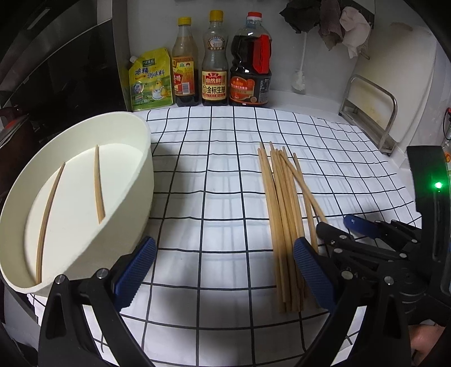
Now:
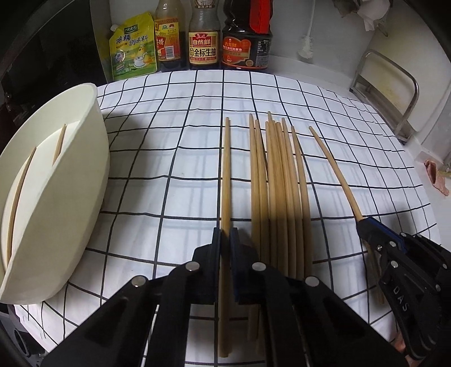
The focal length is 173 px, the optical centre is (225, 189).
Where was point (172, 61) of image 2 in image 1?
[187, 96]
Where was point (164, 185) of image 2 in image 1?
[201, 198]
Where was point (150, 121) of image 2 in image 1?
[179, 149]
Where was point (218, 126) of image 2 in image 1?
[235, 154]
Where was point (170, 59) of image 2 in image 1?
[186, 95]
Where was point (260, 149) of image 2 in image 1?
[269, 171]
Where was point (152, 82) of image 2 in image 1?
[174, 115]
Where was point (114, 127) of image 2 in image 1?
hidden
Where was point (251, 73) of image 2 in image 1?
[255, 109]
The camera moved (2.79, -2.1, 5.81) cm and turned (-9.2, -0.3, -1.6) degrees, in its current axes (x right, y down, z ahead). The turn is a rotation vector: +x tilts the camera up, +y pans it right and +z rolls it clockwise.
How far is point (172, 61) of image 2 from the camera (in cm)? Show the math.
Same point in image 1: (187, 96)
Lens distortion: too large to triangulate
Depth by eye ≈ 27.8 cm
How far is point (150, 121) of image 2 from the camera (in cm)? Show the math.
Same point in image 1: (179, 149)
Lens distortion: too large to triangulate
Depth by eye ≈ 20.4 cm
